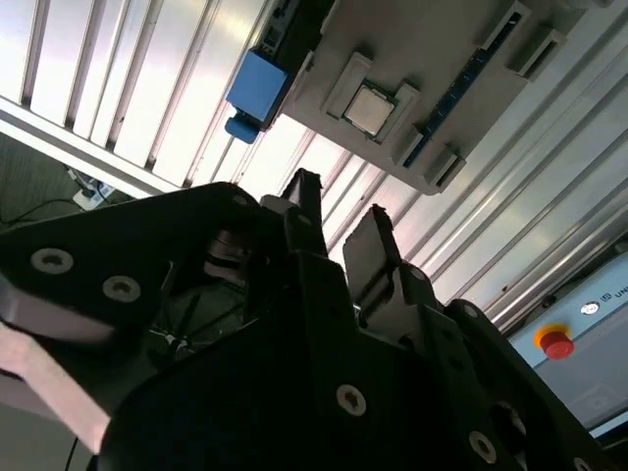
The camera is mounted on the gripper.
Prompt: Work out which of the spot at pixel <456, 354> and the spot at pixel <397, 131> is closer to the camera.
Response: spot at pixel <456, 354>

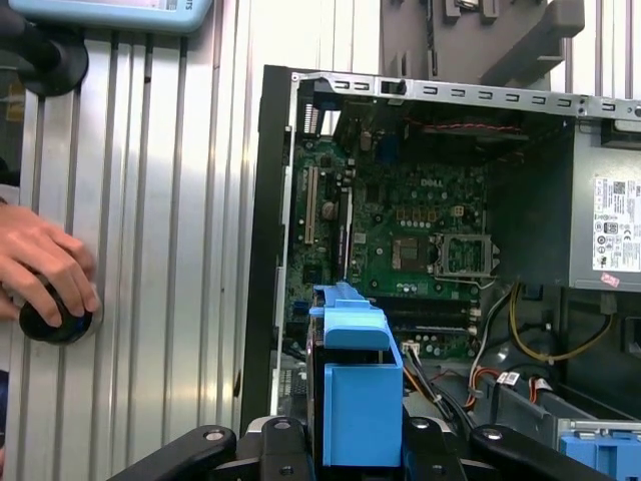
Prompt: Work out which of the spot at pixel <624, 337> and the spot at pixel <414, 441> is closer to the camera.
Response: spot at pixel <414, 441>

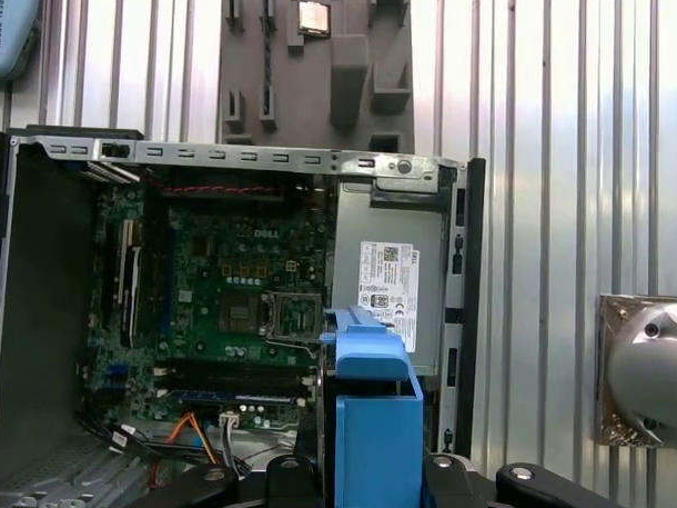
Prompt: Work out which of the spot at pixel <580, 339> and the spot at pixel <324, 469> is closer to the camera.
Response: spot at pixel <324, 469>

